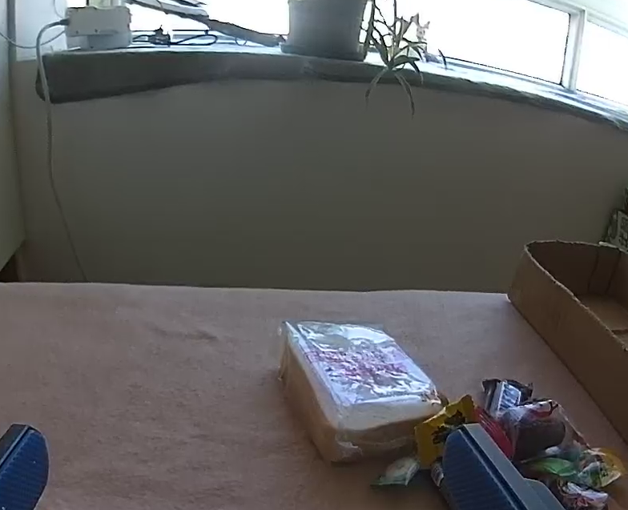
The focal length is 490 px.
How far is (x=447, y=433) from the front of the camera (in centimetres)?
27.4

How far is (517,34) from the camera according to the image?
1.524 meters

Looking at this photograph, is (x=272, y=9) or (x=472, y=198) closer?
(x=472, y=198)

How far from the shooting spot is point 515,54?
1552mm

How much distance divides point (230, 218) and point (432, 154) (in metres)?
0.365

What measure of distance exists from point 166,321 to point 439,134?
608mm

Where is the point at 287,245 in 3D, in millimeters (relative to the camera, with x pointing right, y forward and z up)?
(-45, 851, 17)

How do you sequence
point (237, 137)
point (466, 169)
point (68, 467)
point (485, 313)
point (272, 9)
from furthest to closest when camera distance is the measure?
point (272, 9)
point (466, 169)
point (237, 137)
point (485, 313)
point (68, 467)

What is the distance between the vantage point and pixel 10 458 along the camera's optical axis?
0.262ft

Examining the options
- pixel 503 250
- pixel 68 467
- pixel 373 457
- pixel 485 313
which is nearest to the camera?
pixel 68 467

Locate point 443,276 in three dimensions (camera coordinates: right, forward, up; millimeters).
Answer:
(253, 941, -40)

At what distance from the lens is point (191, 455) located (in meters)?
0.272

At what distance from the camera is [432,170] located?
2.770ft

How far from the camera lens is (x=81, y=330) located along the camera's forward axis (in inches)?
14.20

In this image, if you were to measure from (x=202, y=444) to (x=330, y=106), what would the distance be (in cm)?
61.0

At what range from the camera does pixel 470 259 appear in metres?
0.937

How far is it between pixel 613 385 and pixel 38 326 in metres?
0.468

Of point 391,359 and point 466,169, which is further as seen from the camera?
point 466,169

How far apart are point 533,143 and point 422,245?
0.297 m

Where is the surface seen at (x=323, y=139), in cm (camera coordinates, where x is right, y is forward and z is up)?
(1.7, 78.7, 18.7)

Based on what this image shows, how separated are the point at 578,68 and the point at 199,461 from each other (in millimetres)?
1905

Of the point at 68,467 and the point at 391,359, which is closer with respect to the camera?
the point at 68,467

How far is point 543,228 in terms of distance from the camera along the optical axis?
944 mm
